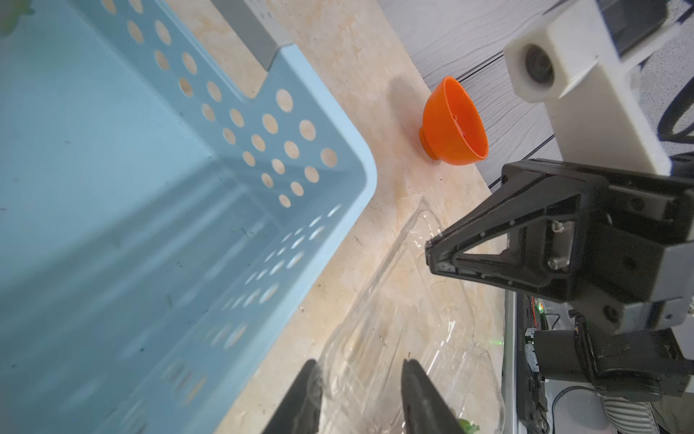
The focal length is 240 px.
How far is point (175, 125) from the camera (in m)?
0.13
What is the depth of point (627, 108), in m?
0.10
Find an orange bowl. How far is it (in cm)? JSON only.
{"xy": [452, 131], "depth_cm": 28.7}
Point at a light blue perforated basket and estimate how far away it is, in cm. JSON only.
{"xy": [172, 232], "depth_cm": 11.7}
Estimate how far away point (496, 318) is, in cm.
33.7
